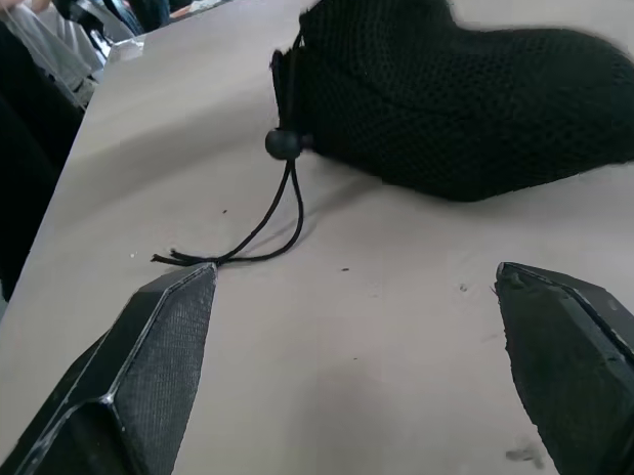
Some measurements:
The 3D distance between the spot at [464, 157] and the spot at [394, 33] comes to 0.06 m.
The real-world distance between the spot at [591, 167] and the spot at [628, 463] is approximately 0.12 m.
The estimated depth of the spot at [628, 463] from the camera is 0.06 m.
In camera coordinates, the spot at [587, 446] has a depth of 0.07 m.
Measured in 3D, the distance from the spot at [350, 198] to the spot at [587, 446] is 0.14 m.
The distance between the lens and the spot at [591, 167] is 0.15 m.
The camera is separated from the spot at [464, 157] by 0.16 m.
